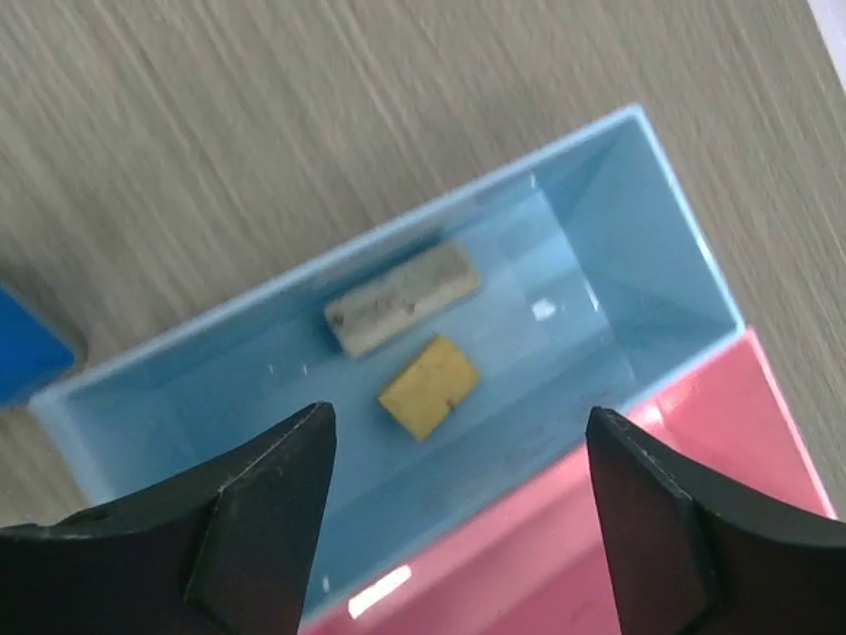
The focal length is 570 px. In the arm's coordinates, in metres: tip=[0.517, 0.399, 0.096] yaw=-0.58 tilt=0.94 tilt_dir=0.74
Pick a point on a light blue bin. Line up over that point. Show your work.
Light blue bin: at (601, 302)
Where the gripper would land: (409, 403)
Gap right in the picture ≈ 0.079 m
Gap up in the picture ≈ 0.040 m
Picture right, in the arm's axes = (cos(yaw), sin(yaw)) = (cos(-0.58), sin(-0.58)) = (0.836, -0.548)
Picture up, in the arm's axes = (-sin(yaw), cos(yaw)) = (0.548, 0.836)
Move = gap right × picture right + gap up × picture up = 0.079 × (0.836, -0.548) + 0.040 × (0.548, 0.836) = (0.088, -0.010) m
Goal = tip + move = (0.517, 0.399) + (0.088, -0.010) = (0.605, 0.389) m
Distance to move = √(0.088² + (-0.010)²) = 0.089 m
Lined up before moving (within 0.02 m)? 0.089 ≥ 0.02, so no
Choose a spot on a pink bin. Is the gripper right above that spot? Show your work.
Pink bin: at (501, 612)
Where the gripper would land: (409, 403)
Gap right in the picture ≈ 0.040 m
Gap up in the picture ≈ -0.084 m
Picture right, in the arm's axes = (cos(yaw), sin(yaw)) = (cos(-0.58), sin(-0.58)) = (0.836, -0.548)
Picture up, in the arm's axes = (-sin(yaw), cos(yaw)) = (0.548, 0.836)
Move = gap right × picture right + gap up × picture up = 0.040 × (0.836, -0.548) + (-0.084) × (0.548, 0.836) = (-0.013, -0.092) m
Goal = tip + move = (0.517, 0.399) + (-0.013, -0.092) = (0.504, 0.307) m
Distance to move = √((-0.013)² + (-0.092)²) = 0.093 m
Lined up (within 0.02 m)? 0.093 ≥ 0.02, so no
